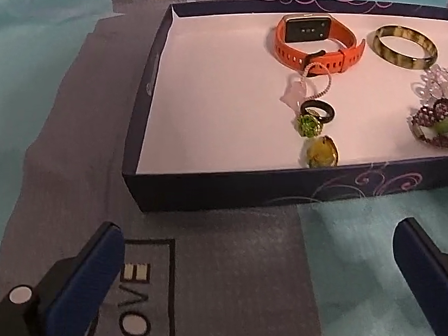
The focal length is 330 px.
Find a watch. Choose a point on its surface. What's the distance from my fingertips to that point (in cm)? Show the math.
Where the fingertips would meet: pixel (256, 216), depth: about 13.1 cm
Watch: pixel (295, 27), depth: about 26.5 cm
Ahead = object depth - fingertip depth = 26.5 - 13.1 = 13.4 cm
Right of the fingertips: about 3.2 cm
Down from the fingertips: about -11.8 cm
Total distance = sqrt(ahead^2 + right^2 + down^2) = sqrt(13.4^2 + 3.2^2 + (-11.8)^2) = 18.1 cm
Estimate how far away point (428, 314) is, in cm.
7.7
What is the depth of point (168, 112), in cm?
21.1
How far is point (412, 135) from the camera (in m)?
0.202
